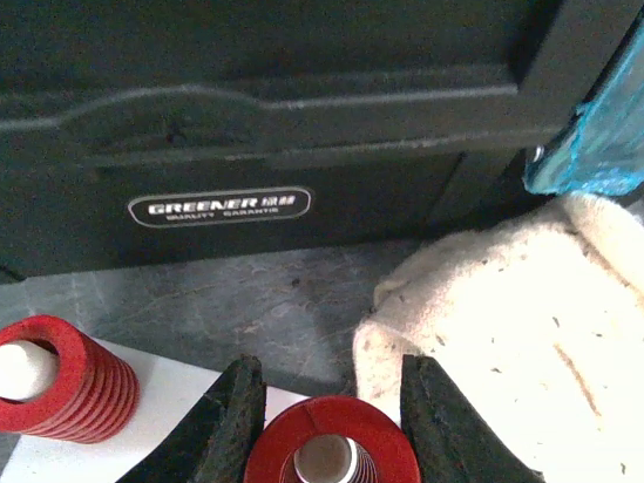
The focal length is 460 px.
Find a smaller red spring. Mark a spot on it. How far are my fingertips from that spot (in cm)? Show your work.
Where the fingertips would meet: at (342, 403), depth ≈ 9.5 cm
Smaller red spring: at (90, 401), depth ≈ 12.9 cm
Ahead = object depth − fingertip depth = 12.9 − 9.5 = 3.4 cm
Right of the fingertips ≈ -7.1 cm
Down from the fingertips ≈ 1.1 cm
Straight-line distance = √(ahead² + right² + down²) = √(3.4² + (-7.1)² + 1.1²) = 7.9 cm
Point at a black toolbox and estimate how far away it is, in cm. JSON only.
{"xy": [161, 111], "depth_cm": 10.4}
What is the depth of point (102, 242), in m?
0.171
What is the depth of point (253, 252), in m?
0.201
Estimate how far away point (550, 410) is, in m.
0.143
